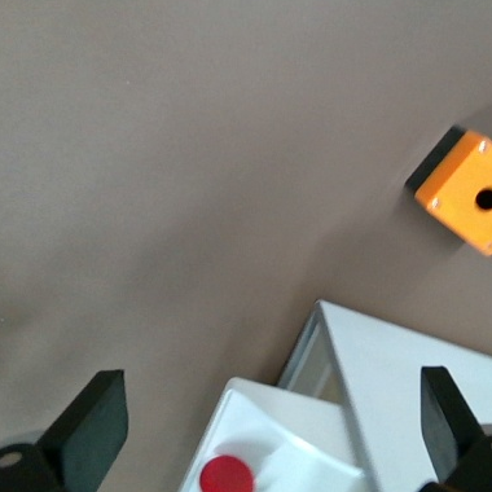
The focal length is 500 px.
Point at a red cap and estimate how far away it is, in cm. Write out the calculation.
Pixel: (227, 478)
Opposite edges: (200, 479), (253, 479)
Span in the image = 253 - 200 = 53 px
Physical span ≈ 3.6 cm
Depth = focal length × physical span / span in the image = 500 × 3.6 / 53 = 34.0 cm
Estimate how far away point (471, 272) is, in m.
0.506
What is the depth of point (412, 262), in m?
0.494
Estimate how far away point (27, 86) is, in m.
0.406
